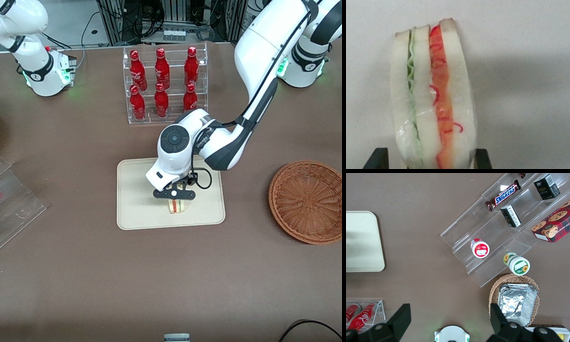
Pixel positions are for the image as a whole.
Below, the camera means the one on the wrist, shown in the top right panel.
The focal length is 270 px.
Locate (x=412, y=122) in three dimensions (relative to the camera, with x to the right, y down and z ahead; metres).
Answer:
(-0.026, 0.022, 0.154)

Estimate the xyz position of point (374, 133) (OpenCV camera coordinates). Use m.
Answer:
(-0.069, 0.040, 0.222)

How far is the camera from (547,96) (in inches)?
8.79

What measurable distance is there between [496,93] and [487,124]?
1.06 inches

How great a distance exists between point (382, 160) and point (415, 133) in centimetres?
2.2

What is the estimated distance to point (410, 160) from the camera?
0.151 meters

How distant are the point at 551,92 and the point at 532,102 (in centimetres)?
1.7

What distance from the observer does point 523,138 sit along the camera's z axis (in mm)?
230

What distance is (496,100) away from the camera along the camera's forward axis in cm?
22.2

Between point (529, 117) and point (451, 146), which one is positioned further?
point (529, 117)

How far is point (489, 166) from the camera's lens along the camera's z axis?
134 mm

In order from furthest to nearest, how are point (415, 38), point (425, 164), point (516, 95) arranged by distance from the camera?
point (516, 95) > point (415, 38) > point (425, 164)

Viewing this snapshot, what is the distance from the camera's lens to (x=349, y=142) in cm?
22.3

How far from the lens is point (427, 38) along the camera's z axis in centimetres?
17.2

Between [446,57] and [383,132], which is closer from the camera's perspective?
[446,57]

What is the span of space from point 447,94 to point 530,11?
0.102 meters

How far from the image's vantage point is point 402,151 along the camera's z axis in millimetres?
153

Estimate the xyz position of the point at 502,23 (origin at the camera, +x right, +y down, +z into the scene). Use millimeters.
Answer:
(35, -47, 209)

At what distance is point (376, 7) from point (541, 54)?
133 mm

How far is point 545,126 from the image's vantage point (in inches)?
9.00

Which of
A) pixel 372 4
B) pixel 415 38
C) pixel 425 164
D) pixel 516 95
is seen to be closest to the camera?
pixel 425 164

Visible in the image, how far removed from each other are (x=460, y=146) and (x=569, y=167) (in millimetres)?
134

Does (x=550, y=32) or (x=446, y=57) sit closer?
(x=446, y=57)
